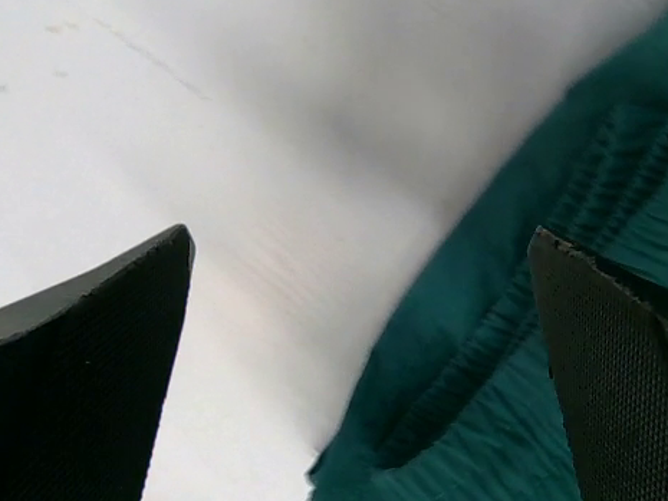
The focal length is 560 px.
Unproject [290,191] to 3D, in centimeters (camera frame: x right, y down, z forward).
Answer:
(-2.1, -2.8, 26.9)

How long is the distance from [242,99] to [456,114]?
0.345ft

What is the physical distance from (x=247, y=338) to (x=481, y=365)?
0.401ft

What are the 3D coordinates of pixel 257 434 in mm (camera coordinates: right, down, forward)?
(-40, 96, 302)

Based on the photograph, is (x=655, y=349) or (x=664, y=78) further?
(x=664, y=78)

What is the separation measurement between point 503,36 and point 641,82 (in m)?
0.056

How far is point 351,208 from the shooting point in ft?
0.846

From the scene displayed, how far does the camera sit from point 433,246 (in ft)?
0.805

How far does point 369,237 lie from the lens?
257 millimetres

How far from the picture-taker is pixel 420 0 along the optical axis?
0.228 metres

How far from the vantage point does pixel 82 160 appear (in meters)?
0.322

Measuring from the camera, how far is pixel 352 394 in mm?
270

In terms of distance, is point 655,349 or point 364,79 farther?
point 364,79

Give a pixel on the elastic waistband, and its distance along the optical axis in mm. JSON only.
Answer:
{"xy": [480, 352], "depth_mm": 231}

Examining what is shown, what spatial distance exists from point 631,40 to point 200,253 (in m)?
0.219

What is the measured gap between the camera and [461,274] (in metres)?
0.234

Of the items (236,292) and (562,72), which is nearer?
(562,72)

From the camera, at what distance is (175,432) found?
328mm
